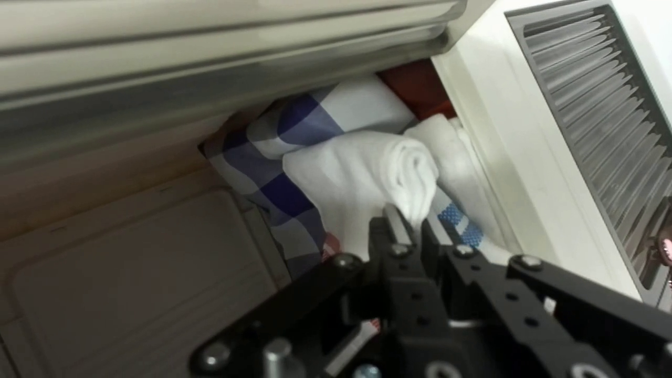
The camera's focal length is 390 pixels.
What's the straight distance from the pale panel at <142, 284> over to the spot at pixel <345, 258>?
Answer:
Approximately 0.301 m
quick q: the towel at <346, 173> under 0.08 m from the cam? (Y/N)
Answer:
N
From where this photo was taken, how far away is the blue-marked cloth at <464, 223>?
Answer:
Approximately 0.189 m
